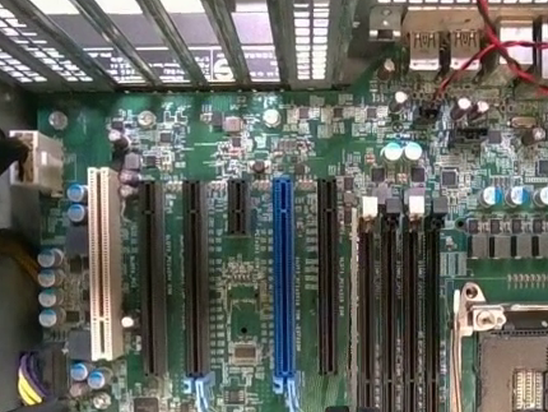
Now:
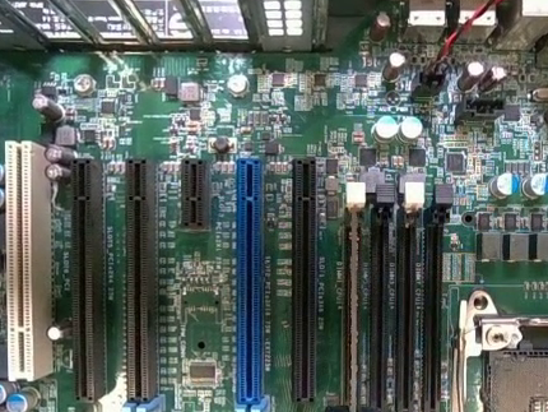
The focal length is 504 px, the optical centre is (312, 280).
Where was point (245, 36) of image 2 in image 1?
[277, 78]
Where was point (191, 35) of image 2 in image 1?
[233, 77]
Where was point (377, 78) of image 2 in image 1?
[385, 110]
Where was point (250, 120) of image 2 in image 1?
[281, 146]
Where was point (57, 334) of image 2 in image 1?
[130, 323]
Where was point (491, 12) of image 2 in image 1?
[476, 61]
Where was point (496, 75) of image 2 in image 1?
[481, 109]
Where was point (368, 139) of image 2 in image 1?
[378, 160]
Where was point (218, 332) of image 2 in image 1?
[258, 319]
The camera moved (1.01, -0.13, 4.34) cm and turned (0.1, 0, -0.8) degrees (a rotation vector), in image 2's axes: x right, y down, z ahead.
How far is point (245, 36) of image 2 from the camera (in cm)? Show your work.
Match in image 1: (277, 78)
Lens distortion: small
Without the rotation = (277, 78) rotated by (-0.1, 0, 0.8) degrees = (280, 79)
Shift in y = 79 − 36 = 43 px
Pixels from centre = 79 − 280 = -201 px
Depth = (focal length × move down − pixels from centre × move ahead) / shift = (504 × (-0.13) − (-201) × 4.34) / 43 = (-65.52 − (-872.34)) / 43 = 806.82 / 43 = 18.8 cm
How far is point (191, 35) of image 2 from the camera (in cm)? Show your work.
Match in image 1: (233, 77)
Lens distortion: small
Without the rotation = (233, 77) rotated by (-0.1, 0, 0.8) degrees = (236, 77)
Shift in x = 236 − 191 = 45 px
Pixels from centre = 236 − 312 = -76 px
Depth = (focal length × move right − pixels from centre × move ahead) / shift = (504 × 1.01 − (-76) × 4.34) / 45 = (509.04 − (-329.84)) / 45 = 838.88 / 45 = 18.6 cm
